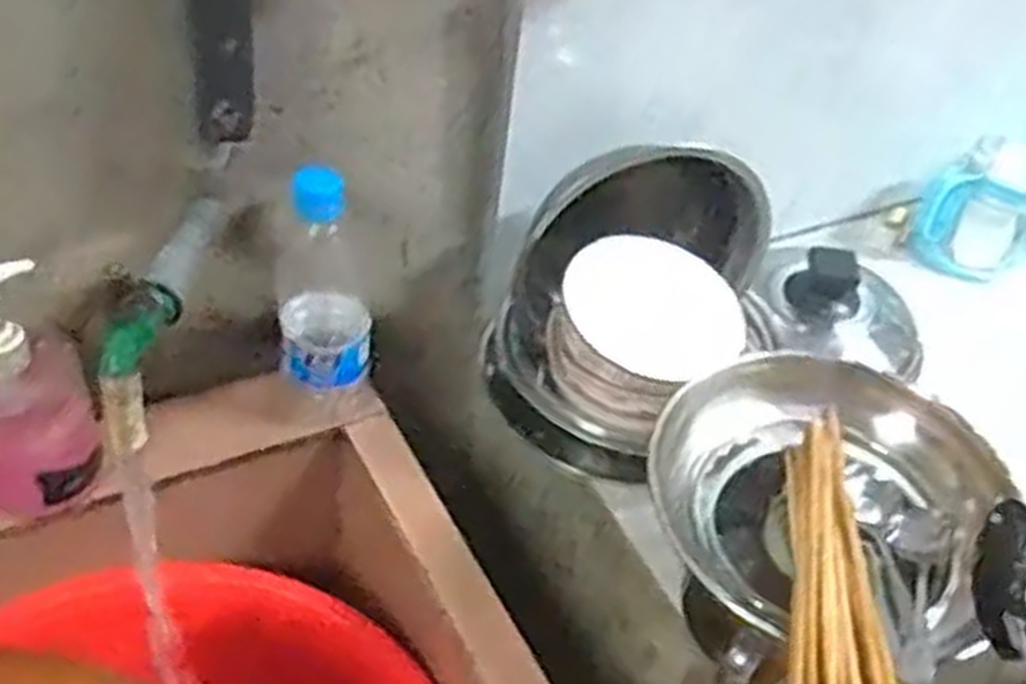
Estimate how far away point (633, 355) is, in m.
0.69
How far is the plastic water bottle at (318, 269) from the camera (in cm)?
73.1
